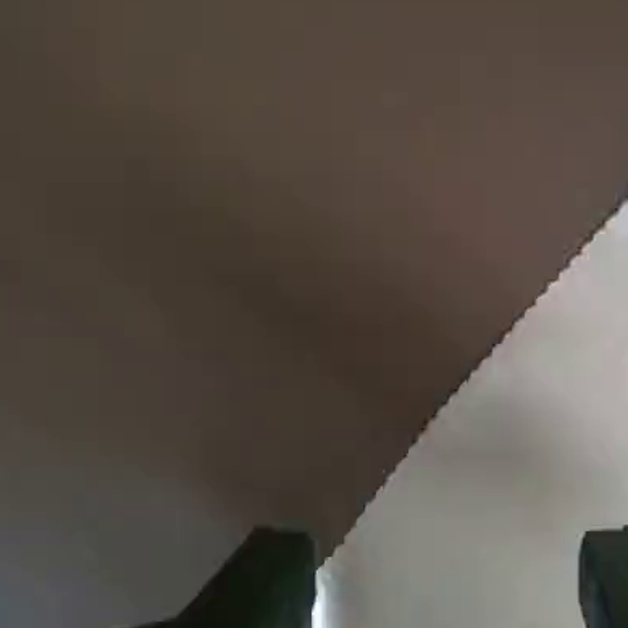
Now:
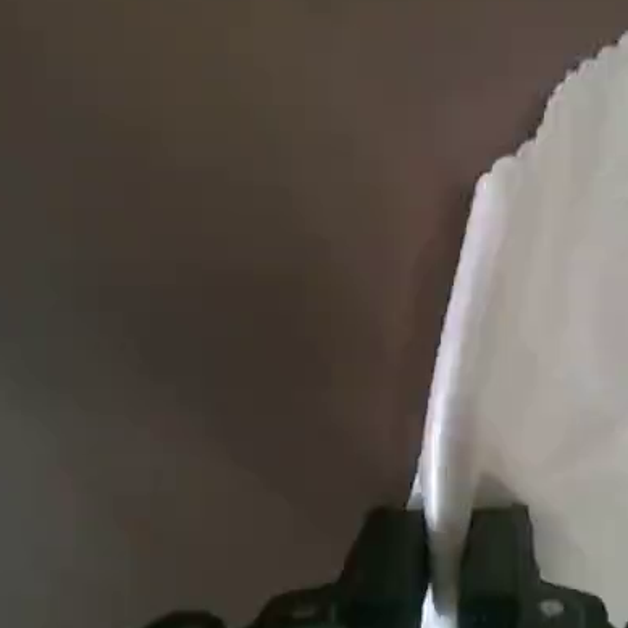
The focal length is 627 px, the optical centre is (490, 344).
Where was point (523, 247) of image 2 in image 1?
[381, 581]
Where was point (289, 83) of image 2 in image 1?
[216, 539]
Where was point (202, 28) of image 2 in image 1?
[162, 526]
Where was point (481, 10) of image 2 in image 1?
[307, 469]
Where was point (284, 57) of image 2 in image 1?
[209, 527]
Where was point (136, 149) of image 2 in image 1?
[149, 595]
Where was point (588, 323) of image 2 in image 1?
[436, 611]
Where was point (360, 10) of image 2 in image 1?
[241, 491]
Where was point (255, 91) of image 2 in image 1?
[200, 549]
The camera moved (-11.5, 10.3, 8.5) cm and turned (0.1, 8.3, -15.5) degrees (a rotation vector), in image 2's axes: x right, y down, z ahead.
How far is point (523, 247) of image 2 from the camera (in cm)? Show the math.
Same point in image 1: (381, 581)
Lens distortion: small
Without the rotation = (381, 581) rotated by (-0.1, -8.3, 15.5) degrees = (222, 541)
Parallax in x = 222 - 523 = -301 px
Pixels from centre = 222 - 490 = -268 px
Depth = (focal length * move right - pixels from centre * move ahead) / parallax = (627 * (-11.5) - (-268) * 8.5) / (-301) = (-7210.5 - (-2278)) / (-301) = -4932.5 / (-301) = 16.4 cm
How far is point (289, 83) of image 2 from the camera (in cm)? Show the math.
Same point in image 1: (216, 539)
Lens distortion: small
Without the rotation = (216, 539) rotated by (-0.1, -8.3, 15.5) degrees = (53, 457)
Parallax in y = 457 - 83 = 374 px
Pixels from centre = 457 - 344 = 113 px
Depth = (focal length * move down - pixels from centre * move ahead) / parallax = (627 * 10.3 - 113 * 8.5) / 374 = (6458.1 - 960.5) / 374 = 5497.6 / 374 = 14.7 cm
